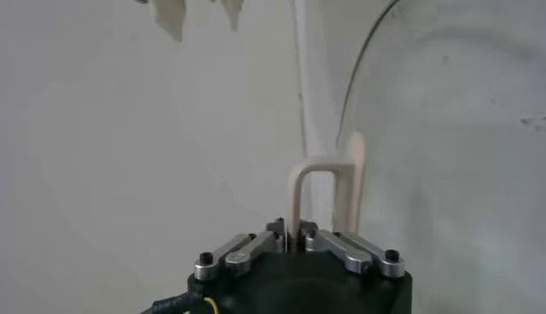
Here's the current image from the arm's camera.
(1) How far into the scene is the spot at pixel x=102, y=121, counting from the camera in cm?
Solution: 53.7 cm
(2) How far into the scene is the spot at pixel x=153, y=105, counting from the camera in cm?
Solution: 54.5 cm
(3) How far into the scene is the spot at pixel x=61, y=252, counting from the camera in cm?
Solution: 56.2 cm
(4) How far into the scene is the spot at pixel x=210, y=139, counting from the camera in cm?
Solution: 56.8 cm
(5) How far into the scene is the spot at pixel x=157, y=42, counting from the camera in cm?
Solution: 52.9 cm
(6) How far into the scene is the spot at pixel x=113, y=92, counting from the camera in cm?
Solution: 53.2 cm
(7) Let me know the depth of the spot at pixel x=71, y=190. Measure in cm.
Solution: 54.7 cm
